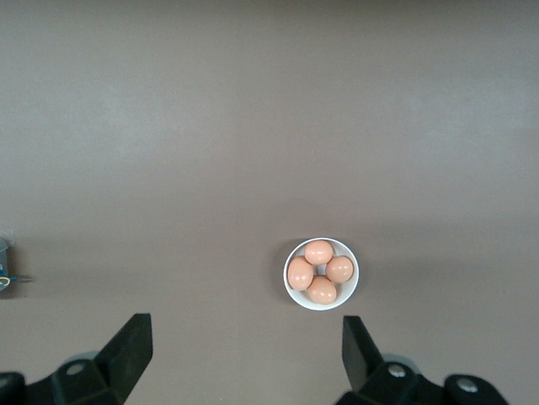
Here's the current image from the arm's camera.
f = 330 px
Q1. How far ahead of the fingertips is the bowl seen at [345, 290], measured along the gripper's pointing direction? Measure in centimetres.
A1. 34.8

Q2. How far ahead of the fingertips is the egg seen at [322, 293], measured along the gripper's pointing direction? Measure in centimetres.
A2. 32.8

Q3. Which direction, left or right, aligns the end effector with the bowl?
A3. right

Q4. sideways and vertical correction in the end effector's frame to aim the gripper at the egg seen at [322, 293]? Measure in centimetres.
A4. 9.3 right; 11.7 down

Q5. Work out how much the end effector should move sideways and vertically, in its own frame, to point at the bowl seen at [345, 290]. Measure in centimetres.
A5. 13.4 right; 12.1 down

